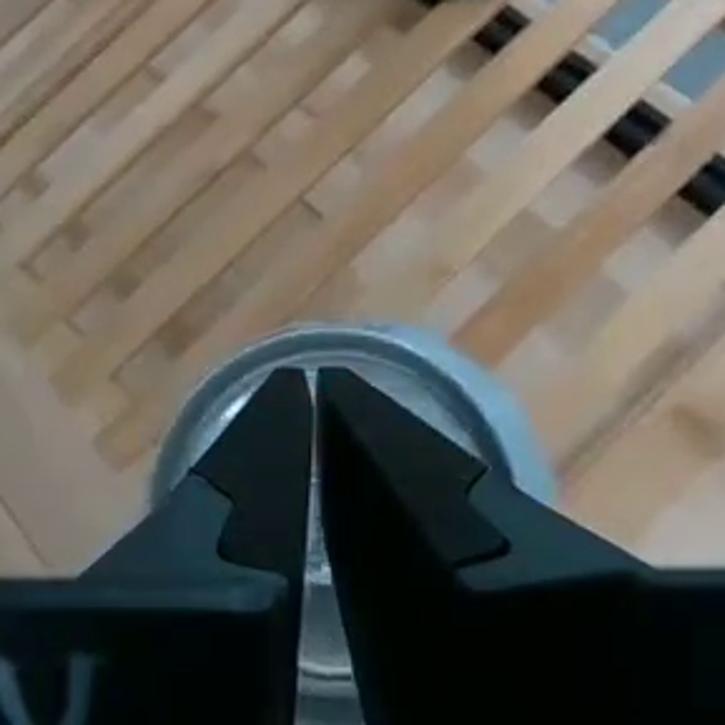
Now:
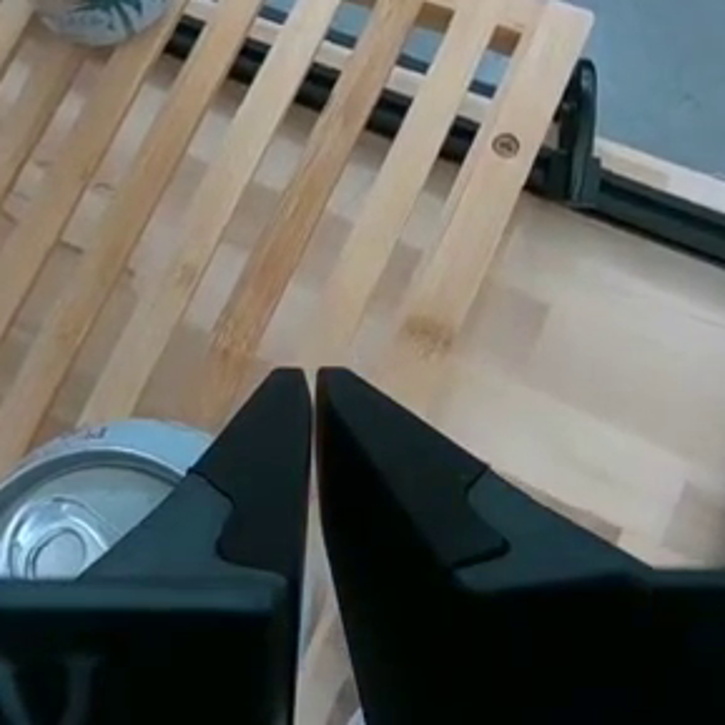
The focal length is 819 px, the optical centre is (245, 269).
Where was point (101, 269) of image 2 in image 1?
[341, 240]
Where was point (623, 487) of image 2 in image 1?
out of view
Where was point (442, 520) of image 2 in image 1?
on the gripper
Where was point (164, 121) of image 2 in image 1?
[451, 112]
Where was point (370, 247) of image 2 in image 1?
[650, 321]
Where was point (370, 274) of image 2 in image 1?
[638, 351]
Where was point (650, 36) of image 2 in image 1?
out of view
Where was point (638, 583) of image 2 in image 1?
on the gripper
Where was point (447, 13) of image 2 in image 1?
out of view
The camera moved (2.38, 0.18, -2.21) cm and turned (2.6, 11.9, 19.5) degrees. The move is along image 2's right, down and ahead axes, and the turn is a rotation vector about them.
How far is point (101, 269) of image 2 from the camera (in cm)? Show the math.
Match in image 1: (341, 240)
Lens distortion: small
Without the rotation = (341, 240) rotated by (-2.6, -11.9, -19.5) degrees = (165, 275)
Parallax in x = 165 - 101 = 64 px
Pixels from centre = 165 - 245 = -80 px
Depth = (focal length * move right - pixels from centre * move ahead) / parallax = (819 * 2.38 - (-80) * (-2.21)) / 64 = (1949.22 - 176.8) / 64 = 1772.42 / 64 = 27.7 cm
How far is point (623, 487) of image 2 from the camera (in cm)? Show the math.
Match in image 1: out of view, so can't triangulate
Estimated depth: about 38.6 cm
